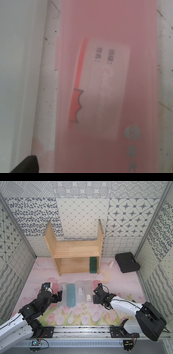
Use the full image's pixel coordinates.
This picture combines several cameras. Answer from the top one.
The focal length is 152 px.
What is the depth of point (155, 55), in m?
0.132
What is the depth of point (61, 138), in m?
0.111
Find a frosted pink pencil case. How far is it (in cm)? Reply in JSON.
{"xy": [106, 84], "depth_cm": 11.4}
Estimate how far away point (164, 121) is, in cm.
12.7
